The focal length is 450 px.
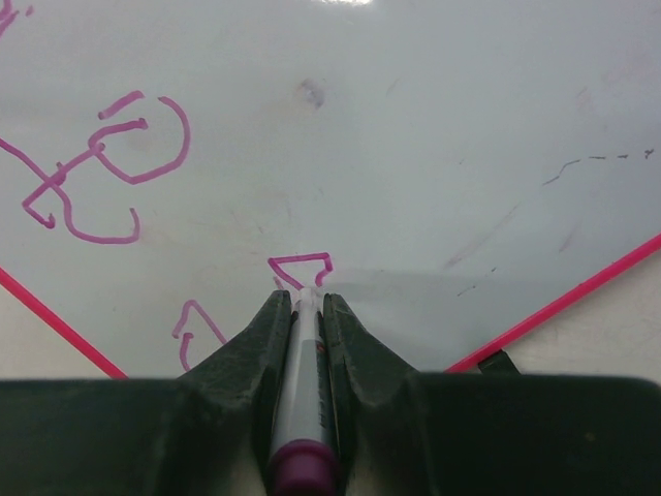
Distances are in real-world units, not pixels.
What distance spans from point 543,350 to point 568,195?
0.079m

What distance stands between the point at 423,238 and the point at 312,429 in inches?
4.58

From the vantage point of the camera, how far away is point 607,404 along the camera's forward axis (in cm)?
3.3

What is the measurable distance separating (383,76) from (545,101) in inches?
2.35

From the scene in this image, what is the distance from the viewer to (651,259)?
0.206m

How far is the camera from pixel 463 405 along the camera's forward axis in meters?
0.032

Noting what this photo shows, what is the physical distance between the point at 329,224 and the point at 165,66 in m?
0.082

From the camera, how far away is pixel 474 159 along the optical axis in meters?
0.169

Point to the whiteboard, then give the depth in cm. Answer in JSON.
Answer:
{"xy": [378, 124], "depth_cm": 16.3}

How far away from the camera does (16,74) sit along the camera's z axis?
15.1cm

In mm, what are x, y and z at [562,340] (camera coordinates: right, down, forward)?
(108, 43, 212)

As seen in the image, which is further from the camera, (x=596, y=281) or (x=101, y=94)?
(x=596, y=281)

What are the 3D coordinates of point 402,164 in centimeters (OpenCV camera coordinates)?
(2.7, -3.1, 16.9)

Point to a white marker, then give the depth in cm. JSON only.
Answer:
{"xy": [298, 372], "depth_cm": 9.7}

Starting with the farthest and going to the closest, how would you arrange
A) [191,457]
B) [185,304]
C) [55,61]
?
[185,304], [55,61], [191,457]

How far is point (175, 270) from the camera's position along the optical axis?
0.181 m

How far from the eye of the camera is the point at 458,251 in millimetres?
183

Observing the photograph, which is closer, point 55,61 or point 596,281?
point 55,61

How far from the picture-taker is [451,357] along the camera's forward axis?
0.203 m
